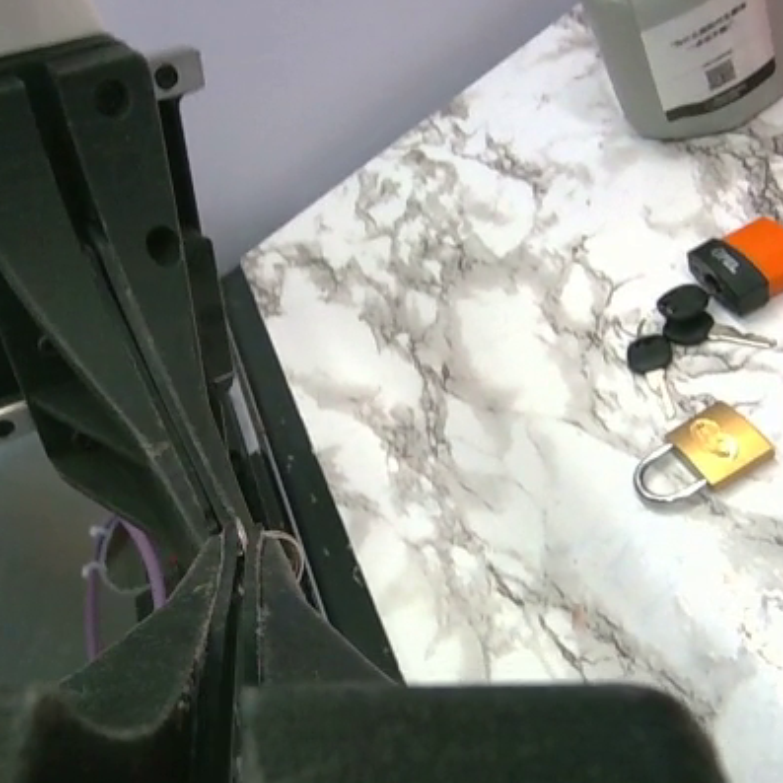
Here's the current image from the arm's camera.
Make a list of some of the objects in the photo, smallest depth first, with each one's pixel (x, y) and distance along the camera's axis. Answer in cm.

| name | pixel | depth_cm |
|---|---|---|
| brass padlock | [720, 444] | 35.9 |
| black key | [685, 302] | 40.5 |
| black key | [647, 354] | 41.4 |

